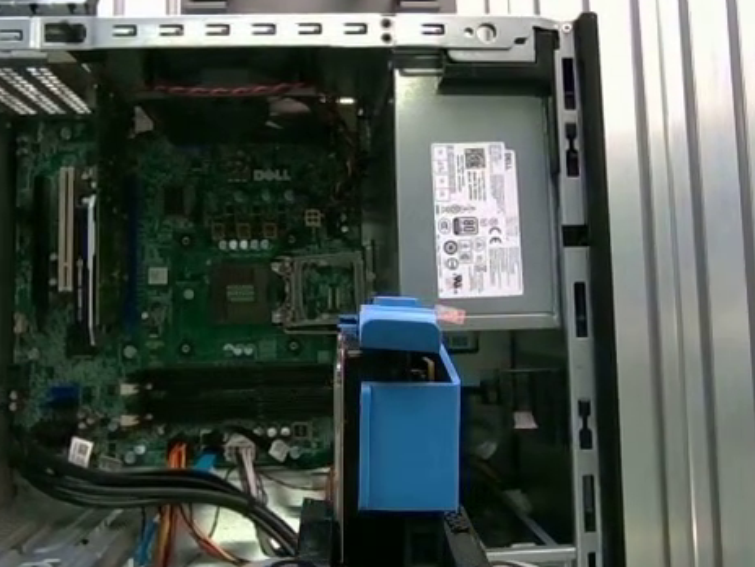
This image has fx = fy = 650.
(1) Should the camera pan left to bring the motherboard located at column 205, row 261 to the centre of the shot?
[A] yes [B] no
Solution: A
(2) Rotate the picture 90 degrees clockwise: which edge, top or bottom, is the motherboard located at column 205, row 261 now closer to?
[A] bottom [B] top
Solution: B
